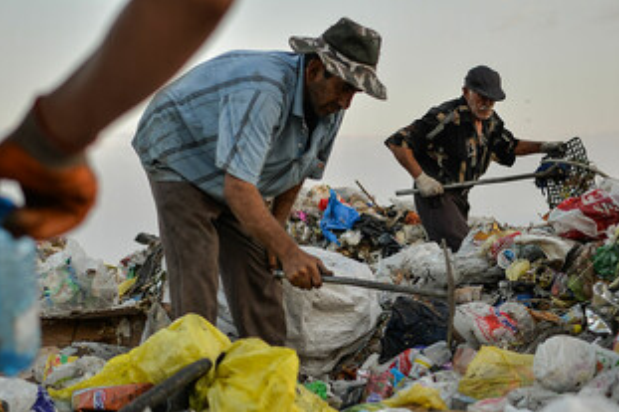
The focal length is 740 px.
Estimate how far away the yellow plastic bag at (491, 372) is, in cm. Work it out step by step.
Opposite edges: (460, 378), (533, 378)
True size ≈ 32.7 cm
Apparent size = 533 - 460 = 73 px
Distance from the camera = focal length · true size / apparent size = 740 · 32.7 / 73 = 331.5 cm
